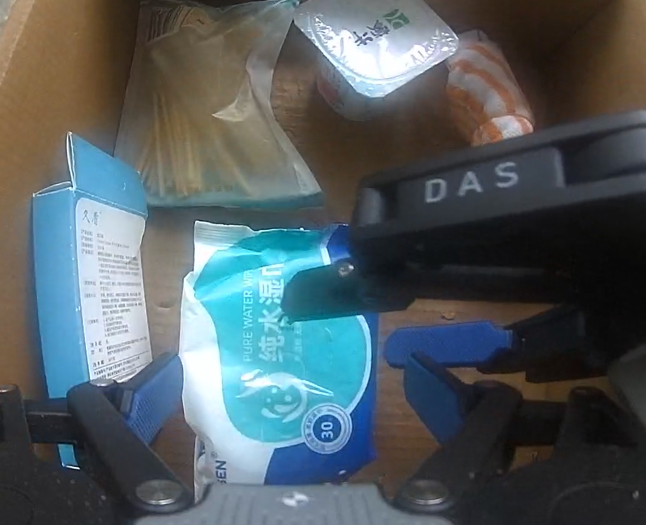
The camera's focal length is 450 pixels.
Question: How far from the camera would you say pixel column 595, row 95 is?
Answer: 20.0cm

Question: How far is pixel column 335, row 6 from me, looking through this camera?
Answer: 19.2cm

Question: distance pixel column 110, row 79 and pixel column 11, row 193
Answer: 9.8cm

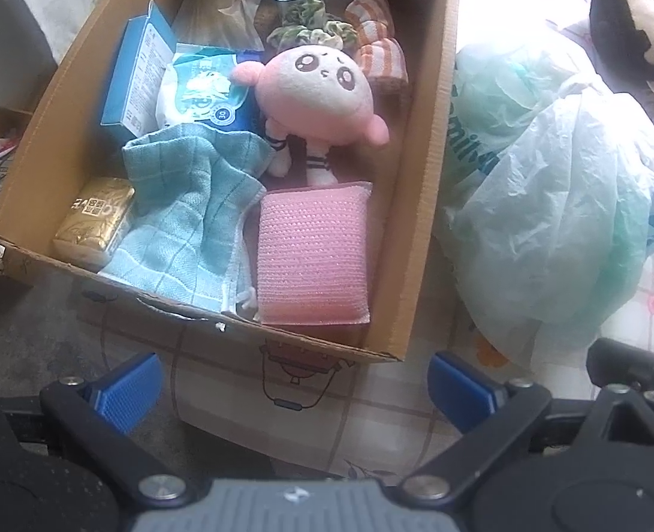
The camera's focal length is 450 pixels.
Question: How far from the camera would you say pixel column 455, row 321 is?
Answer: 35.8cm

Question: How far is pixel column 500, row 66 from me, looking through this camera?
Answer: 27.4cm

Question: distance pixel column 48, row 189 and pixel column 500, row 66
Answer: 34.4cm

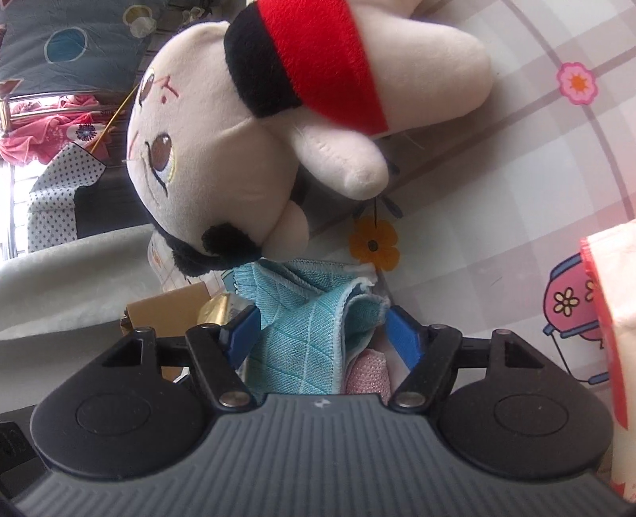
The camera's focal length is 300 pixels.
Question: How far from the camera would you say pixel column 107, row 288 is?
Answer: 82.1cm

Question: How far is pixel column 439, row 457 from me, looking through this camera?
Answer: 3.8cm

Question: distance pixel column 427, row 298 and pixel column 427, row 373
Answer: 9.4cm

